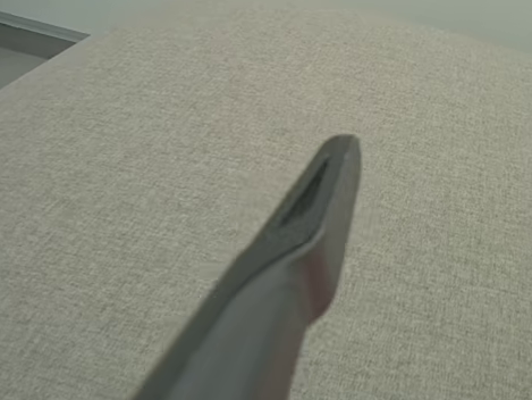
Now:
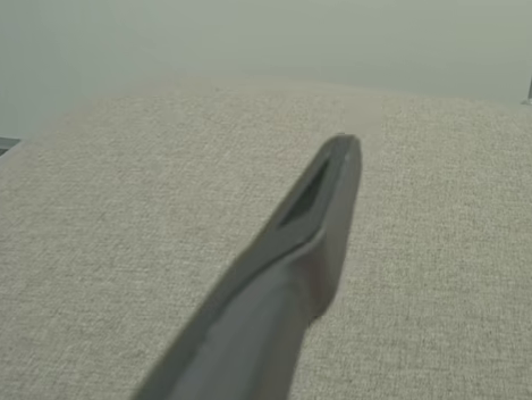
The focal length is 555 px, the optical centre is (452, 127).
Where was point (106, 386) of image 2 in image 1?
[200, 255]
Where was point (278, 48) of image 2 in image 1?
out of view
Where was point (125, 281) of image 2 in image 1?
[216, 165]
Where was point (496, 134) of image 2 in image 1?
out of view
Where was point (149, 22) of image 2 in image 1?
out of view
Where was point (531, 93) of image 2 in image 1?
out of view
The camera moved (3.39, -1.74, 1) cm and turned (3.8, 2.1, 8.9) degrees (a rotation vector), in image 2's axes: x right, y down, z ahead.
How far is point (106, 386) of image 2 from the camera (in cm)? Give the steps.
Same point in image 1: (200, 255)
Lens distortion: too large to triangulate
Estimated depth ~ 22.1 cm
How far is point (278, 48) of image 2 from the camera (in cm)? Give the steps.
Same point in image 1: out of view, so can't triangulate
Estimated depth ~ 80.7 cm
